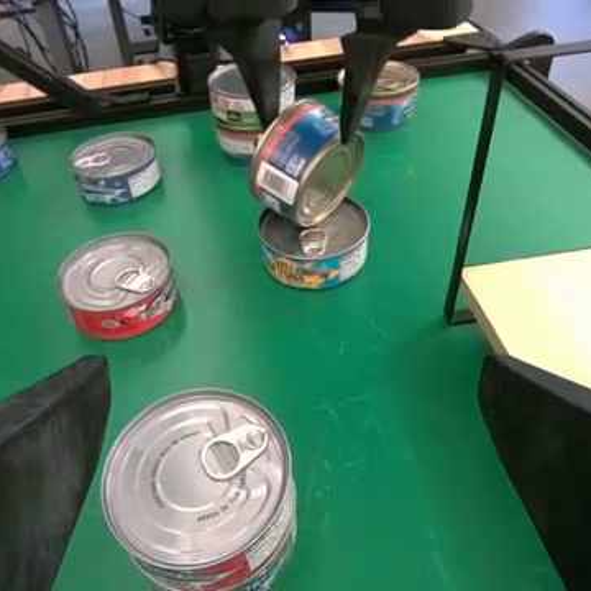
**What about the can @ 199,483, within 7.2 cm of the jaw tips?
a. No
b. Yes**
a

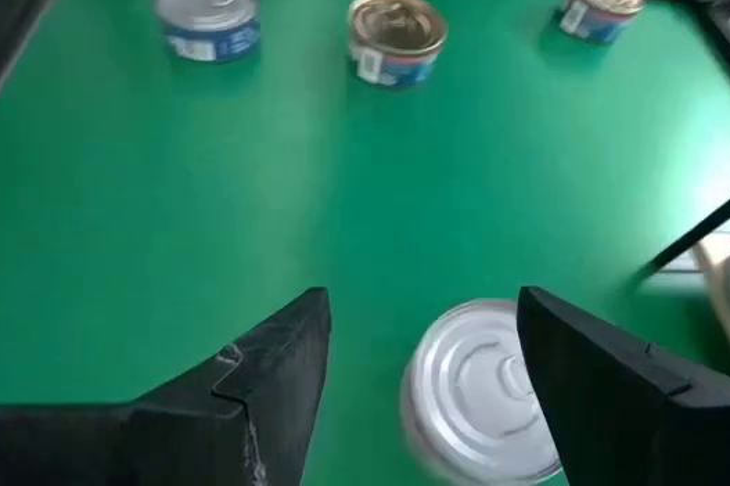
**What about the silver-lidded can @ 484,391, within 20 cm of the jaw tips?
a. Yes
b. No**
a

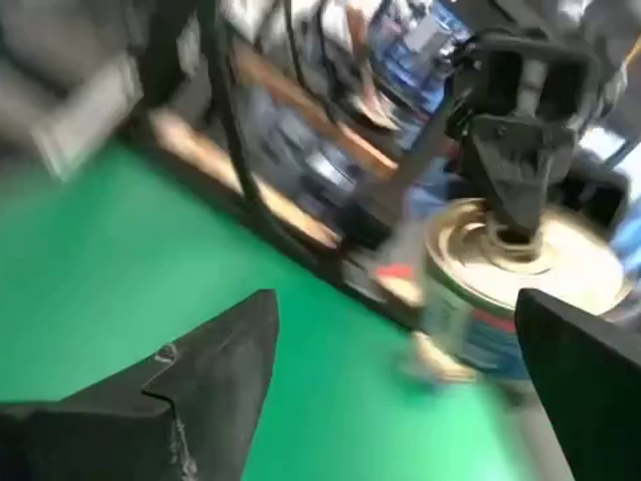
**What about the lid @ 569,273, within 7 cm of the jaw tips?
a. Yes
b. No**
b

